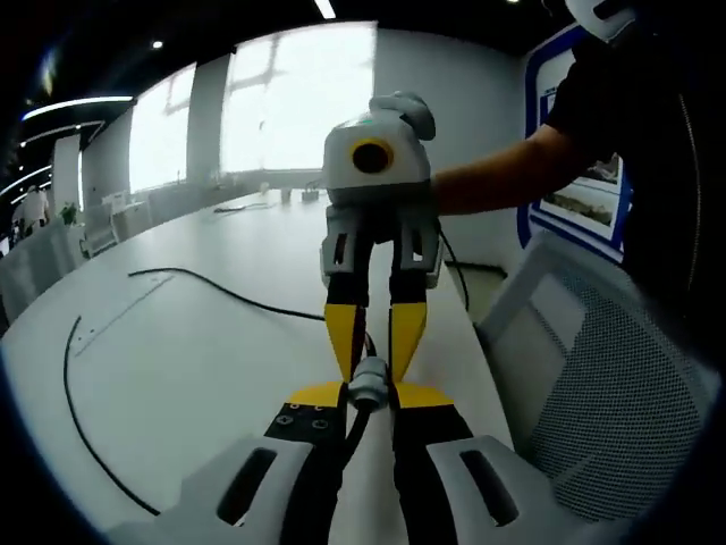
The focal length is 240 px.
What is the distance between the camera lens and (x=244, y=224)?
2.546 feet

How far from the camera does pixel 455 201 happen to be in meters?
0.27

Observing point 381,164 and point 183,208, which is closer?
point 381,164

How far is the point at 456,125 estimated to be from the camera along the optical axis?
1851 millimetres

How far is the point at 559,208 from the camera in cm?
133.6

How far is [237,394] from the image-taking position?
0.19 meters

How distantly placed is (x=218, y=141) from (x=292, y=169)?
3.723 feet

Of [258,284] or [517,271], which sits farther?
[258,284]

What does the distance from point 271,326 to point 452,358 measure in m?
0.23

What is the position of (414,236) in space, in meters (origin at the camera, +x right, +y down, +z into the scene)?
(0.033, -0.027, 0.163)

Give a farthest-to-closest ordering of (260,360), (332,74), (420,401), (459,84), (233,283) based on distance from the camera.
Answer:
1. (332,74)
2. (459,84)
3. (233,283)
4. (260,360)
5. (420,401)

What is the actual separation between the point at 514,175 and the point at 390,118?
0.672ft

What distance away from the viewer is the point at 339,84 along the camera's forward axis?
6.141ft

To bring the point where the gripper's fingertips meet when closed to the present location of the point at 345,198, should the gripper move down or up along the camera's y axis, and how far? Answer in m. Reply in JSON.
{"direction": "up", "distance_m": 0.117}

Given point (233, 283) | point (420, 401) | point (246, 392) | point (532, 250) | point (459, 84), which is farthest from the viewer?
point (459, 84)

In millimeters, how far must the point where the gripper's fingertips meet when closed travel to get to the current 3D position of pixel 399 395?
28

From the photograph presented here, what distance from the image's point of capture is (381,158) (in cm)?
14.3

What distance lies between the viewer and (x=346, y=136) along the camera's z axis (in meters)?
0.14

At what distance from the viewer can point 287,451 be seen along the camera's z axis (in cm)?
5.1

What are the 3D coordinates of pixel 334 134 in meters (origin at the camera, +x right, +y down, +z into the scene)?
(-0.021, -0.091, 0.136)

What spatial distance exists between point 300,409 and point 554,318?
0.27 meters

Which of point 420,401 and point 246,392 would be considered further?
point 246,392

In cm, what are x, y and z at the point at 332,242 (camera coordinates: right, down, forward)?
(-2.5, -2.4, 17.2)

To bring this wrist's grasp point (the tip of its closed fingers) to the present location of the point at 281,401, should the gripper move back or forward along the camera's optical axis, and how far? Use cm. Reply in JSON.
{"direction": "forward", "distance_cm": 7.8}

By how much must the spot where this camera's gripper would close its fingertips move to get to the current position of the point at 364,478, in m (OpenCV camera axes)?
(-0.005, 0.095, 0.017)

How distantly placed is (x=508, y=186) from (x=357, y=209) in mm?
208
